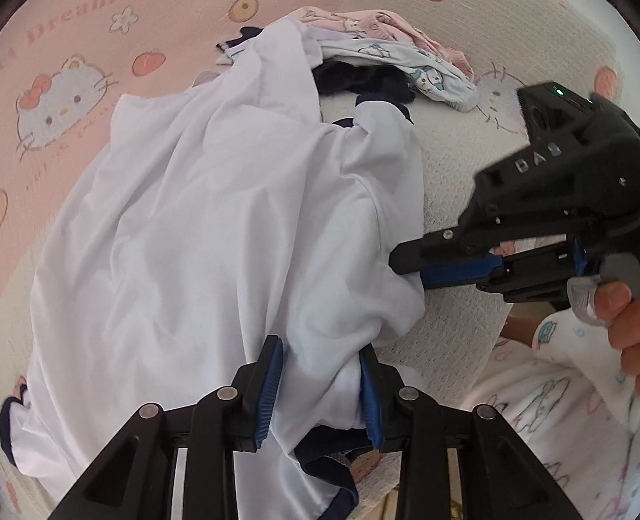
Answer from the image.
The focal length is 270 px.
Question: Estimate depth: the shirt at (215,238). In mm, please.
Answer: About 139 millimetres.

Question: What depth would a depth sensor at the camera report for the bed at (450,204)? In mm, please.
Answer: About 200 millimetres.

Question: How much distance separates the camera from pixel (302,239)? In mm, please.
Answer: About 135 millimetres.

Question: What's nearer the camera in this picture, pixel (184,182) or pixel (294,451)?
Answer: Pixel (294,451).

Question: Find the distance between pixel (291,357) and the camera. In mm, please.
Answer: About 114 millimetres.

